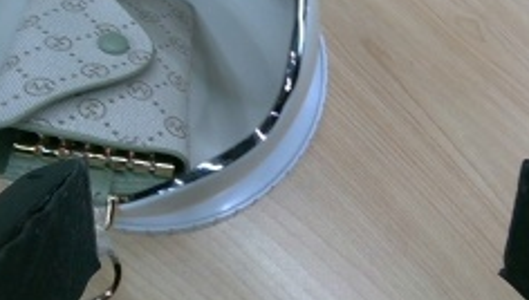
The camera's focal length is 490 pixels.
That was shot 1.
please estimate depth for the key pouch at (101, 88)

156 millimeters

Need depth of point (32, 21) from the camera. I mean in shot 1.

166 millimeters

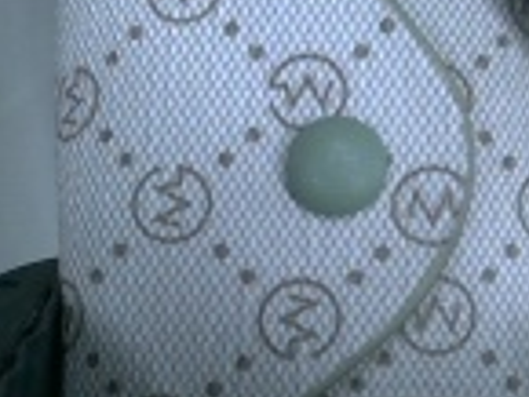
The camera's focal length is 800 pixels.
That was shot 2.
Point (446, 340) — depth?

80 millimeters

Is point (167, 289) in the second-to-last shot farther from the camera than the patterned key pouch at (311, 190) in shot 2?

yep

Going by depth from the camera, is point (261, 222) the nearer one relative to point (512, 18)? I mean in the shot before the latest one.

yep

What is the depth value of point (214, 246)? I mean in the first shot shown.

226 millimeters

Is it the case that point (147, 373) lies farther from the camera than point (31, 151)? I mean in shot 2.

nope

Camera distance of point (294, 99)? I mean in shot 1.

154 millimeters

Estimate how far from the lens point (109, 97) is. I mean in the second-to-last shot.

155 millimeters

